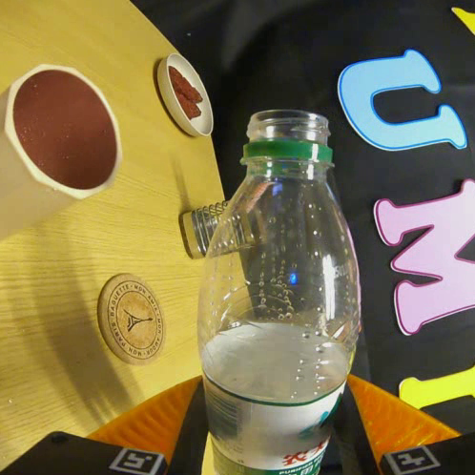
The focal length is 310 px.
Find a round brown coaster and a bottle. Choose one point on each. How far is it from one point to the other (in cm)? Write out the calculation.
Round brown coaster: pixel (129, 311), depth ~ 24.9 cm
Bottle: pixel (281, 276), depth ~ 9.4 cm
Gap in the image plane ~ 14.1 cm
Depth gap = 24.9 - 9.4 = 15.5 cm
Total distance = sqrt(gap in the image plane**2 + depth gap**2) = sqrt(14.1**2 + 15.5**2) = 21.0 cm
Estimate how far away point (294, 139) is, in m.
0.096
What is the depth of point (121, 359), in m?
0.219
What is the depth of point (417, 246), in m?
0.650
